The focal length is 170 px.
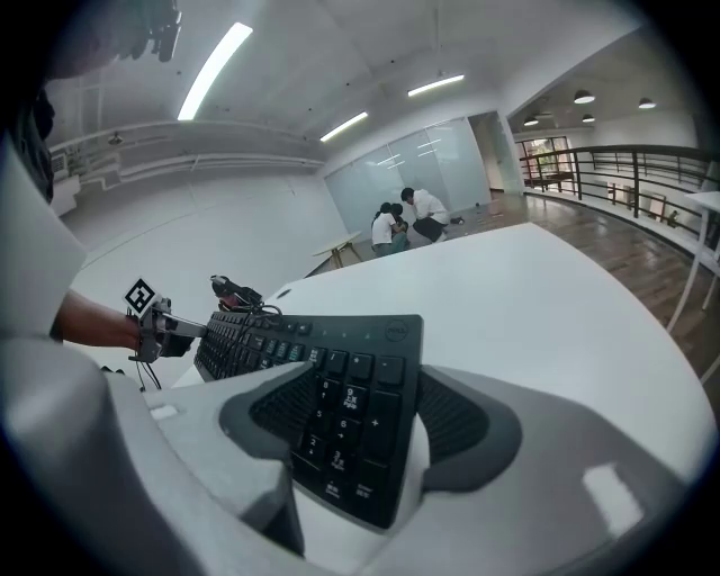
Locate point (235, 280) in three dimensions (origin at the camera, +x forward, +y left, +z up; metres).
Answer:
(2.152, 1.950, 0.114)

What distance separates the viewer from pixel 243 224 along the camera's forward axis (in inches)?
91.23

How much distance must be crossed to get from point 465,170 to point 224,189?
4737mm

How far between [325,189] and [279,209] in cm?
180.0

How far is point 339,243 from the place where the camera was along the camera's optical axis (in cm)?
145.3

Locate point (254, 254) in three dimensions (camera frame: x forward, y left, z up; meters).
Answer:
(2.467, 1.846, 0.552)

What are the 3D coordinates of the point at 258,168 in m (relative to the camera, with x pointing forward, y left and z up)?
(2.555, 2.114, 2.335)

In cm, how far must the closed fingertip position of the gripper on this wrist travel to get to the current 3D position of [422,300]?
14.9

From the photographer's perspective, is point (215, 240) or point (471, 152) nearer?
point (215, 240)

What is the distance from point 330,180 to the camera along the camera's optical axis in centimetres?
404.6

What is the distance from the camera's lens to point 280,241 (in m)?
2.931

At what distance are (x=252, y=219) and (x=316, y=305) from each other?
3045 millimetres

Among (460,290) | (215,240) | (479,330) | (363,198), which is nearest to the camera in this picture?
(479,330)

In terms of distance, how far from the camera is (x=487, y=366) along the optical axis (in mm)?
113

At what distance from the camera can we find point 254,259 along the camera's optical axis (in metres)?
2.457

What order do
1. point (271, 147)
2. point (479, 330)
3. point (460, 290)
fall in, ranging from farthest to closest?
point (271, 147) → point (460, 290) → point (479, 330)

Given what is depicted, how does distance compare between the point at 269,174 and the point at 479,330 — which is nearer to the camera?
the point at 479,330

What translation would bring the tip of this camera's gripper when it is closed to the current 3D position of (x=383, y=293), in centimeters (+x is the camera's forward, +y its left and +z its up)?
(18.3, -3.4, 4.5)

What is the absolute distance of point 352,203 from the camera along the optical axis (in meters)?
4.218

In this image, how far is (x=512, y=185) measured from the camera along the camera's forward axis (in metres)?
2.993

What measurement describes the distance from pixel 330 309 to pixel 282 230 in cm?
331.7

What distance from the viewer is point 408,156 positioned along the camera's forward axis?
3.280 meters

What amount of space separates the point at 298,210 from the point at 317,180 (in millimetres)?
1338

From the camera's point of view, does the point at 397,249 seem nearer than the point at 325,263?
Yes

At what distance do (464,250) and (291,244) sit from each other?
339.9 cm

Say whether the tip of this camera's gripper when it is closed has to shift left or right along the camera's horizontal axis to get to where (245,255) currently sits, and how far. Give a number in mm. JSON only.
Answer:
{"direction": "left", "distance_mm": 1910}
